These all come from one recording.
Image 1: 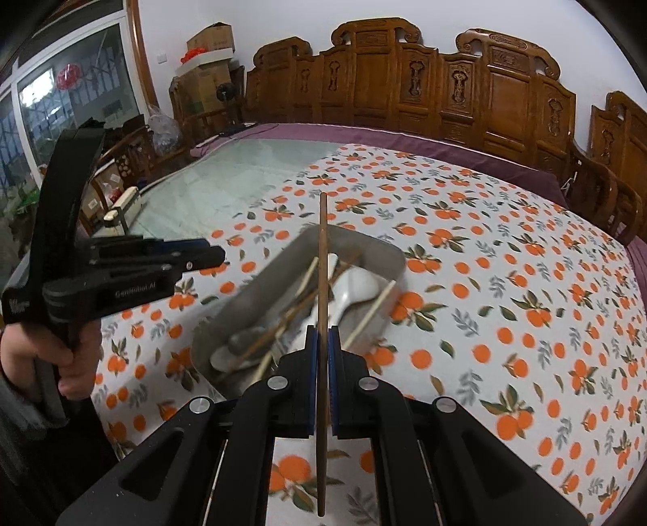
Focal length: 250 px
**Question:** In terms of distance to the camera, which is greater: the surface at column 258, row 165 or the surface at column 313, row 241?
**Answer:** The surface at column 258, row 165.

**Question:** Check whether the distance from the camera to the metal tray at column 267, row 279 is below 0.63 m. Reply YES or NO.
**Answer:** YES.

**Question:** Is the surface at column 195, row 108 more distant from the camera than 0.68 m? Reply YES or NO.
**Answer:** YES.

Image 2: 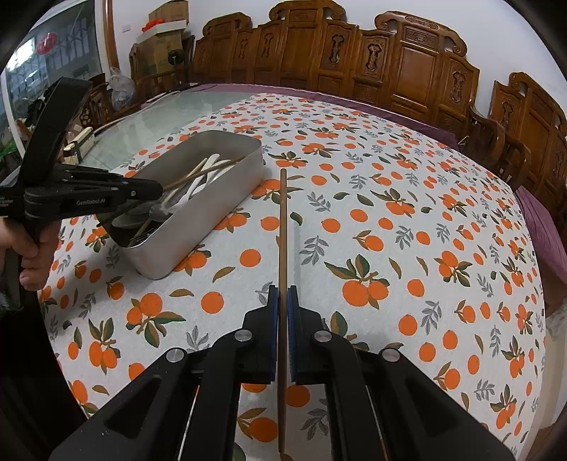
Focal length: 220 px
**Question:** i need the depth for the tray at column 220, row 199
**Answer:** 0.223 m.

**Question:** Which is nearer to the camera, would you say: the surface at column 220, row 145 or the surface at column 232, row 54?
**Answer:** The surface at column 220, row 145.

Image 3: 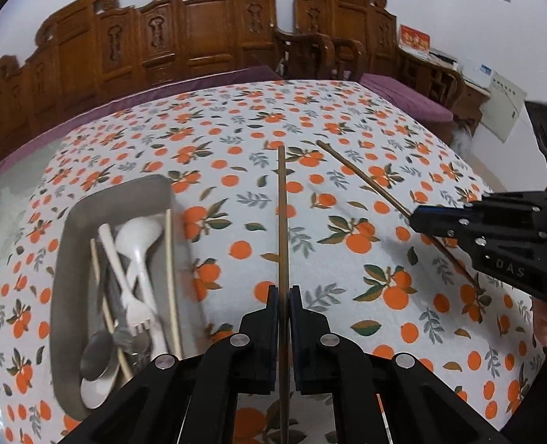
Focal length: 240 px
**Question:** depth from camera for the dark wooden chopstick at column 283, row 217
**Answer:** 0.159 m.

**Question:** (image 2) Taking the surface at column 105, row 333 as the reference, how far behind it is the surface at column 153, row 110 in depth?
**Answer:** 0.488 m.

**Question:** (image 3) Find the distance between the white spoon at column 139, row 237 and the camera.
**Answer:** 0.206 m.

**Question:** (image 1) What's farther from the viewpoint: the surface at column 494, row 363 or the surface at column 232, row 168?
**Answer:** The surface at column 232, row 168.

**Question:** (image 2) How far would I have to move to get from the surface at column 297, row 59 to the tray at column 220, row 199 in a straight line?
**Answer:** 1.326 m.

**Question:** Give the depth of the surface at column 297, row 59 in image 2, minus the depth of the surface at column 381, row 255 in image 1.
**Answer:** 0.738 m.

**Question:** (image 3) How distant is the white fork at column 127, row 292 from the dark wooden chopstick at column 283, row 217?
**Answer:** 0.150 m.

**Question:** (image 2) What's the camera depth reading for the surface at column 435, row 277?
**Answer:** 0.191 m.

